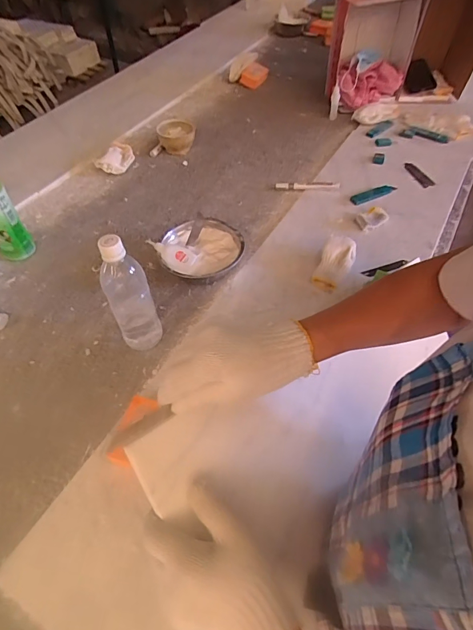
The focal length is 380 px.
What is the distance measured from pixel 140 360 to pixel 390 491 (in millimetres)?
445

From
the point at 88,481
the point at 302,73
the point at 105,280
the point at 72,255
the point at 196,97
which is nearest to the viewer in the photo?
the point at 88,481

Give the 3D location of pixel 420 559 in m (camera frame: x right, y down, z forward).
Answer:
(0.094, 0.126, 0.192)

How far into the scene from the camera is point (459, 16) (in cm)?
111.8

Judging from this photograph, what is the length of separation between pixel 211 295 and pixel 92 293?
226 mm

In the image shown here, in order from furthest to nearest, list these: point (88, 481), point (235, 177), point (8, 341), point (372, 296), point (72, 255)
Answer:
point (235, 177)
point (72, 255)
point (8, 341)
point (88, 481)
point (372, 296)

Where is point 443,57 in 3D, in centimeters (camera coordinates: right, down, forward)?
(61.9, -77.2, 123.0)

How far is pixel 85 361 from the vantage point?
0.604m

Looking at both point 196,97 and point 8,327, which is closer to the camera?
point 8,327

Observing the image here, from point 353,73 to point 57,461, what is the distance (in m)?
1.230

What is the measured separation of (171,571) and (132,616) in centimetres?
17.3

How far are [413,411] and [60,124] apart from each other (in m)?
1.226

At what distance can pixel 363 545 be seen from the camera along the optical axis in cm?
23.4

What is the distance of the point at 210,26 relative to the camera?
1643 millimetres

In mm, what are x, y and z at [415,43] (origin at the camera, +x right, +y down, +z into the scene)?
(494, -752, 1134)

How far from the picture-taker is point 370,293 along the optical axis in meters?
0.391

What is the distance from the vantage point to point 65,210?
865 millimetres

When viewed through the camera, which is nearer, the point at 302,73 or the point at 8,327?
the point at 8,327

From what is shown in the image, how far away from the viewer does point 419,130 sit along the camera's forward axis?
1073 millimetres

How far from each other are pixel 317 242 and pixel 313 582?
59.4 centimetres

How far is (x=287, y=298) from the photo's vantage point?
0.692 m

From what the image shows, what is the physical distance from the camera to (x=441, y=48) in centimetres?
119.5

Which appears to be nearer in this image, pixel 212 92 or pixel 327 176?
pixel 327 176
